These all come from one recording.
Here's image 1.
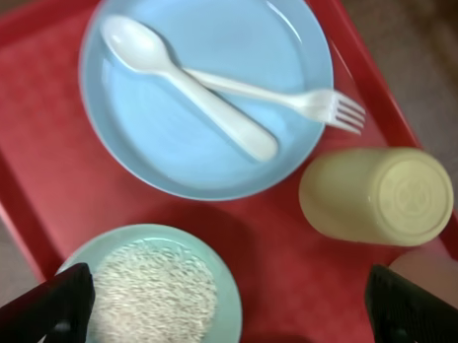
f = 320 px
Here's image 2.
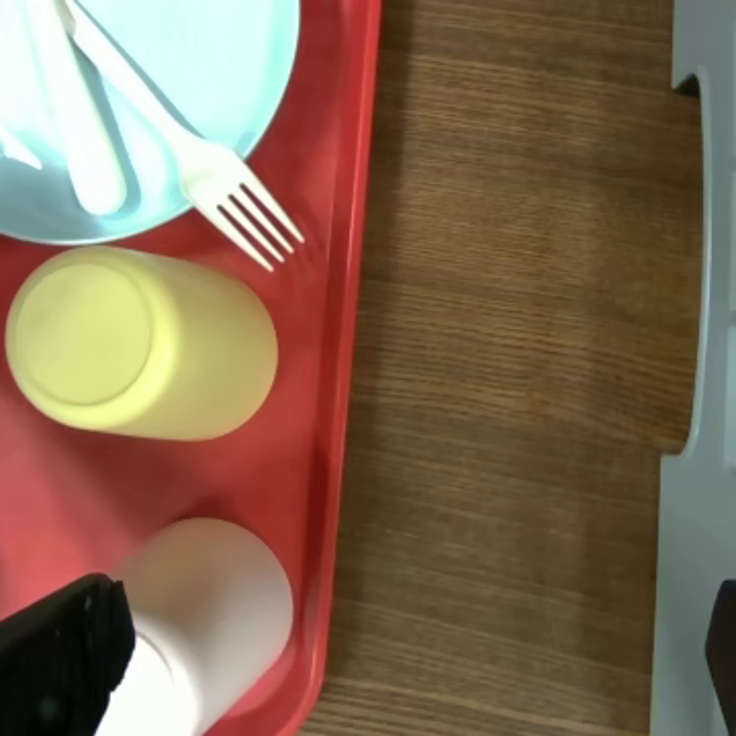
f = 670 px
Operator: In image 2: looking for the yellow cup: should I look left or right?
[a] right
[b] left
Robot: b
